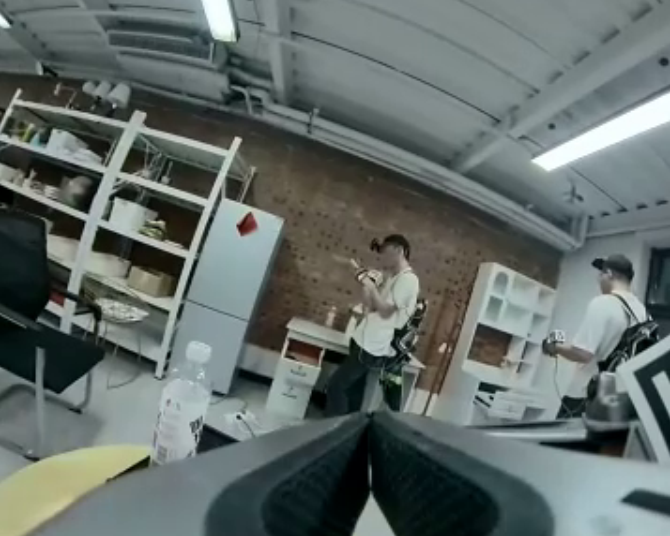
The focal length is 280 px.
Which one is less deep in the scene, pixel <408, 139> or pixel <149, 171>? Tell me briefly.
Pixel <149, 171>.
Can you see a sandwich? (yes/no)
no
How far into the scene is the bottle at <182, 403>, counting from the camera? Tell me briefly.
0.32 metres or so.
